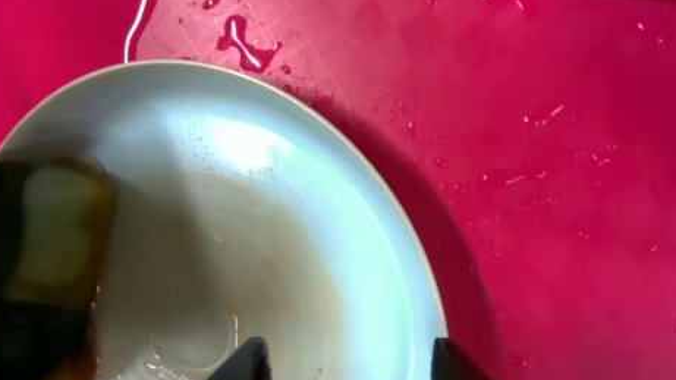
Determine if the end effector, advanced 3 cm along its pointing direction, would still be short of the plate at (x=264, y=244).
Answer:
yes
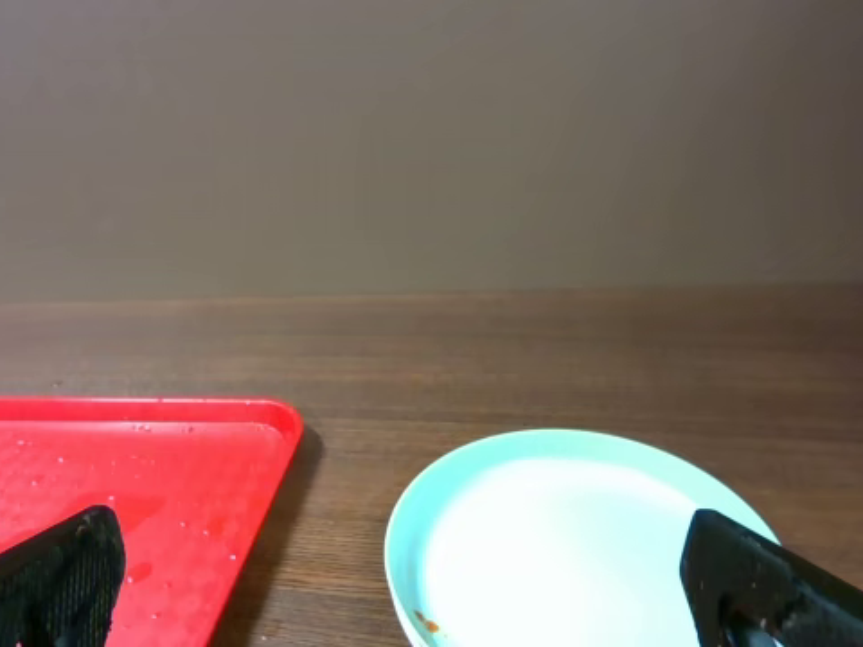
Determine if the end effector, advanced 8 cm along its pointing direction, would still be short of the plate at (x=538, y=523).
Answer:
yes
